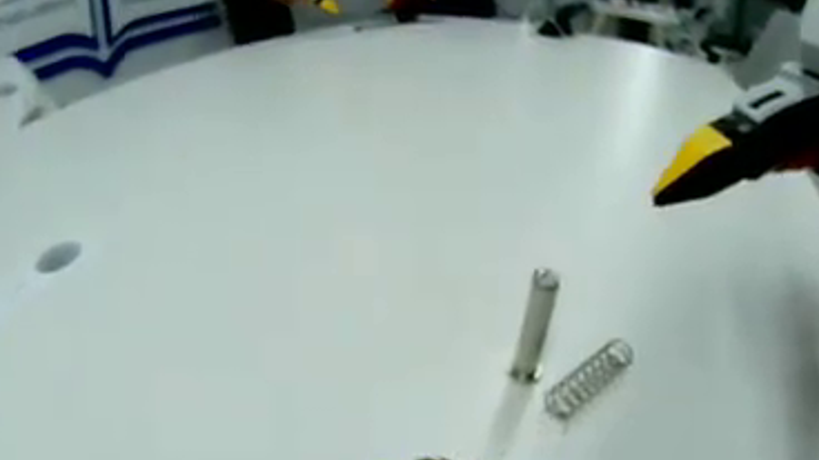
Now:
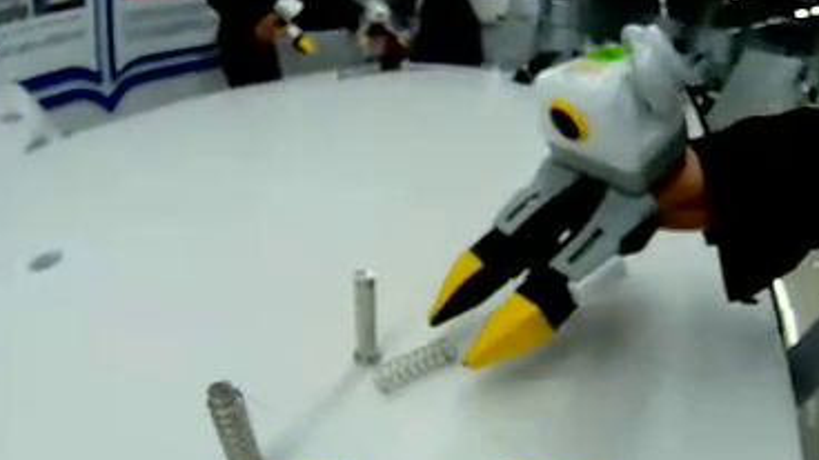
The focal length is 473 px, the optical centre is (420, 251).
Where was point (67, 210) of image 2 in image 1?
[77, 189]
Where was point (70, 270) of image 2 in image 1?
[85, 268]
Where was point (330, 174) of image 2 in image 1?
[389, 135]
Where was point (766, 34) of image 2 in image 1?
out of view
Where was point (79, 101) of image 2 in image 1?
[74, 69]
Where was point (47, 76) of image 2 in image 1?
[40, 46]
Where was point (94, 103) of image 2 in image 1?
[90, 70]
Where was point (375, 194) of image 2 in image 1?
[451, 158]
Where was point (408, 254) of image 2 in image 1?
[519, 232]
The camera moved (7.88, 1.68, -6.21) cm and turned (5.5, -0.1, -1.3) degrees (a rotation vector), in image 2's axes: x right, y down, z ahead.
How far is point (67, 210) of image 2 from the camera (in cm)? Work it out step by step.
In image 1: (77, 189)
Lens distortion: too large to triangulate
Estimated depth ~ 44.5 cm
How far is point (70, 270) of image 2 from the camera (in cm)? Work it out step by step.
In image 1: (85, 268)
Lens distortion: too large to triangulate
Estimated depth ~ 33.2 cm
